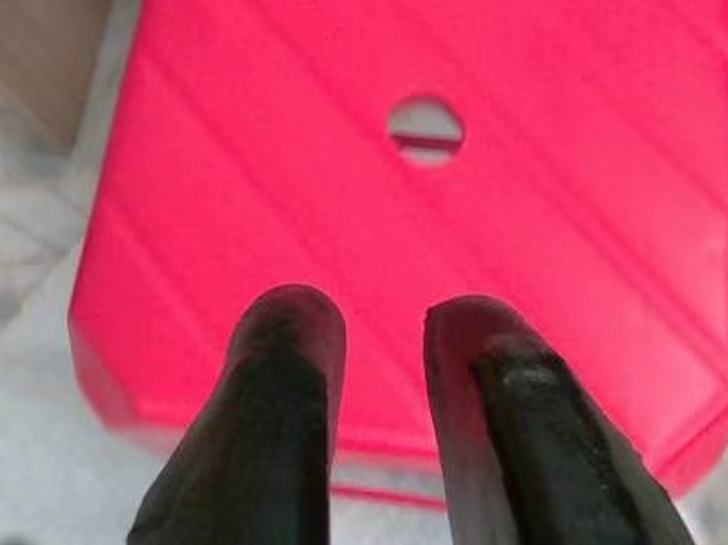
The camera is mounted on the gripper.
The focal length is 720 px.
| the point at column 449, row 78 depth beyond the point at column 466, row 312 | 0.201 m |
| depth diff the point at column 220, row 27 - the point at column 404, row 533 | -0.322 m |
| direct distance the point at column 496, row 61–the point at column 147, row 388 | 0.188 m |
